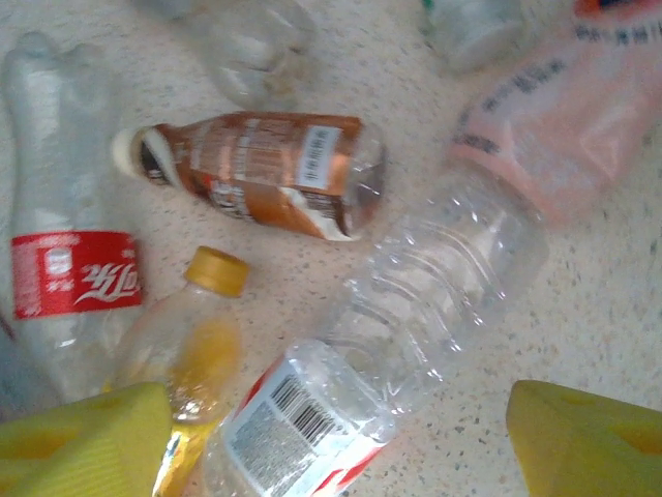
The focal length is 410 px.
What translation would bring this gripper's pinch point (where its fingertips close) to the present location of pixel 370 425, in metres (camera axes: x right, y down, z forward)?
(0.014, 0.034, 0.067)

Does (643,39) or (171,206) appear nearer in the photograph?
(643,39)

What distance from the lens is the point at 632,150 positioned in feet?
0.505

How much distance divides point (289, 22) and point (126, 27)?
0.531 feet

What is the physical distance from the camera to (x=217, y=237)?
0.830 feet

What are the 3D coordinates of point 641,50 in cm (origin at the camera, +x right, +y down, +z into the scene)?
(11.3, -7.4, 14.7)

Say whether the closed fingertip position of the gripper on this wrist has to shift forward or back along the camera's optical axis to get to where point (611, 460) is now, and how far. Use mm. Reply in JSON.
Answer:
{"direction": "back", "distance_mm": 32}

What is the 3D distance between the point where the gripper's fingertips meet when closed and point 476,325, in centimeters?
8.3

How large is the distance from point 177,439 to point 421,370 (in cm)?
12.0

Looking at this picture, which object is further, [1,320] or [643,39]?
[1,320]

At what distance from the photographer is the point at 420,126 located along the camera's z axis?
227mm

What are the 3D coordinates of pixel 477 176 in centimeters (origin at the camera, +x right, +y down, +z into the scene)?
(5.9, -3.1, 16.4)

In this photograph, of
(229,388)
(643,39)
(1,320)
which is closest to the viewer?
(643,39)

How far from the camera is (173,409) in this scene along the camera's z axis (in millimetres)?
190

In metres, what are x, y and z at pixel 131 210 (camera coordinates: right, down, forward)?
(-0.136, -0.028, 0.273)

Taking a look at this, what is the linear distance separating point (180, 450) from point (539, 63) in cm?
23.4

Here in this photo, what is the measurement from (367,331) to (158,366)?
10.4 cm

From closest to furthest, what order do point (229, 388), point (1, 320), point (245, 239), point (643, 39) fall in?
1. point (643, 39)
2. point (229, 388)
3. point (245, 239)
4. point (1, 320)

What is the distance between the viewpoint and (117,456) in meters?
0.072

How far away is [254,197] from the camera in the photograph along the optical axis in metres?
0.193

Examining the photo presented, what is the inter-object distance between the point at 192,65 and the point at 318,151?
0.156m

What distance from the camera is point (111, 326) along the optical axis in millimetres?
229

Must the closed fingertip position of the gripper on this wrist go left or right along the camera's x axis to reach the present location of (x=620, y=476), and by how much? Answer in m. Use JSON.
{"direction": "right", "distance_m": 0.041}

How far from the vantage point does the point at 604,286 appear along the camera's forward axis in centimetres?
19.5

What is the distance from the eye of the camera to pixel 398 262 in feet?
0.543

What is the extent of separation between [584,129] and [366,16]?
0.153 metres

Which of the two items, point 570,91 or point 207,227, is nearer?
point 570,91
